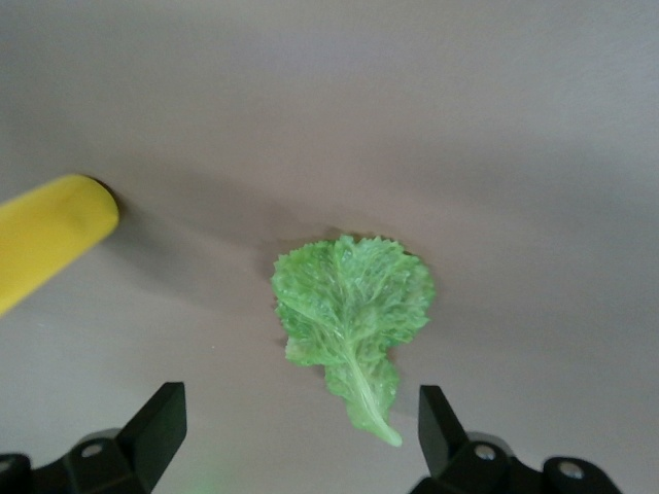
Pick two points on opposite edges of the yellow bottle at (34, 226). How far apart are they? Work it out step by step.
Physical span ~ 4.9 cm
Endpoints: (13, 199), (64, 266)
Apparent span = sqrt((64 - 13)**2 + (266 - 199)**2) = 84 px
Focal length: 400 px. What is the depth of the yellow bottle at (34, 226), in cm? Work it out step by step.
Depth = focal length * physical span / apparent span = 400 * 4.9 / 84 = 23.3 cm
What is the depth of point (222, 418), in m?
0.378
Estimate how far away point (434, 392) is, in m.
0.138
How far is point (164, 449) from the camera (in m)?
0.131
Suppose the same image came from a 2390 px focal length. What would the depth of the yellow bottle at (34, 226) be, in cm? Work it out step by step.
Depth = focal length * physical span / apparent span = 2390 * 4.9 / 84 = 139.4 cm
